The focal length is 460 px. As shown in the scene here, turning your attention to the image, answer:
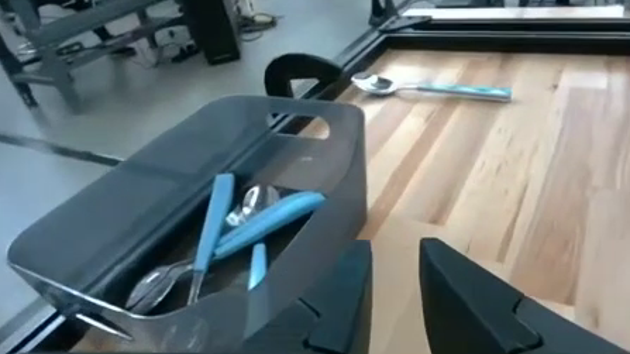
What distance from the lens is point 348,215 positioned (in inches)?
12.21

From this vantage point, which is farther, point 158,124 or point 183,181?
point 158,124

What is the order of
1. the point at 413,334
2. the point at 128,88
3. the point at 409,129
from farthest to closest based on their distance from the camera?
the point at 128,88 → the point at 409,129 → the point at 413,334

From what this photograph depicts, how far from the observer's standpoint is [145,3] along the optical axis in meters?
3.519

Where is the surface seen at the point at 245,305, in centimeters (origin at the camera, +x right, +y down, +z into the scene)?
(-3.3, 6.2, 22.4)

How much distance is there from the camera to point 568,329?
0.199 ft

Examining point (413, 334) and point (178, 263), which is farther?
point (178, 263)

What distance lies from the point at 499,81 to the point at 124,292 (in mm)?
415

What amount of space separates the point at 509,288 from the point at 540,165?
1.032ft

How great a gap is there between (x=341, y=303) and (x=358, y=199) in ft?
0.821

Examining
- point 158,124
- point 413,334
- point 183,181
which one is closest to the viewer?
point 413,334

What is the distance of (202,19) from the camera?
11.350ft

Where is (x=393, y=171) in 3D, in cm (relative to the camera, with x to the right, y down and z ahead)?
(6.8, -0.5, 38.8)

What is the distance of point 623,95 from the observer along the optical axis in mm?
413

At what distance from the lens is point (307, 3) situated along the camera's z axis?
4469 millimetres

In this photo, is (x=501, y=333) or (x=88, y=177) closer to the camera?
(x=501, y=333)

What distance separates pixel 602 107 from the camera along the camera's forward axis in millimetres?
403

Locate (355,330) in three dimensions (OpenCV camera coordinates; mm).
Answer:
(6, 22, 64)

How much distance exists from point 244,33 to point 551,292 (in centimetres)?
405.0

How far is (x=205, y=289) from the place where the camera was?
12.19 inches

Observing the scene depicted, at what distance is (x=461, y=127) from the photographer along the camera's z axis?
426 mm

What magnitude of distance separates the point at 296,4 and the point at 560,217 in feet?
15.050

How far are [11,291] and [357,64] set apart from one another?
1781mm
